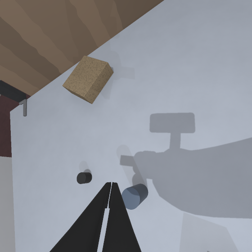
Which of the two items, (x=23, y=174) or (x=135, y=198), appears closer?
(x=135, y=198)

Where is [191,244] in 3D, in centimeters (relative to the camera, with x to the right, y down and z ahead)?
(9.5, 17.3, 18.6)

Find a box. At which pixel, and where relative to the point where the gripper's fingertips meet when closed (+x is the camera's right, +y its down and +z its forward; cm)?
(89, 78), offset (-8.0, -16.8, 20.6)

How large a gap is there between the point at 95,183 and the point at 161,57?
325mm

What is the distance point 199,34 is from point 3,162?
0.922m

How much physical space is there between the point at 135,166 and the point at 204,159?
0.120 meters

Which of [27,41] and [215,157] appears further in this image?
[27,41]

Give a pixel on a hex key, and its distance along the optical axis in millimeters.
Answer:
(24, 106), 415 millimeters

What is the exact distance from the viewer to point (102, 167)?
0.268 metres

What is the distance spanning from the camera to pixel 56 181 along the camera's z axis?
294 millimetres

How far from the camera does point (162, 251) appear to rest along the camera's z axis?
0.634ft

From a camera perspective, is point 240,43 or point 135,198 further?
point 240,43

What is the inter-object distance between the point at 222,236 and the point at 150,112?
22.2 centimetres

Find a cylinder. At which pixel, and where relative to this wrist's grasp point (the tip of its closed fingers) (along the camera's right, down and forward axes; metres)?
(134, 196), offset (0.024, 0.043, 0.060)

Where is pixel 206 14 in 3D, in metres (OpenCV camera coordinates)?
(0.195, -0.273, 0.311)

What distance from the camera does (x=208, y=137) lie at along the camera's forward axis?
223mm

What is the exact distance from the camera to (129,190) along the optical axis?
0.175 m

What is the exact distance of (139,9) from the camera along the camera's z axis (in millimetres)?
519

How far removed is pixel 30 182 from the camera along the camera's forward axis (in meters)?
0.316

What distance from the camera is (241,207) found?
182mm
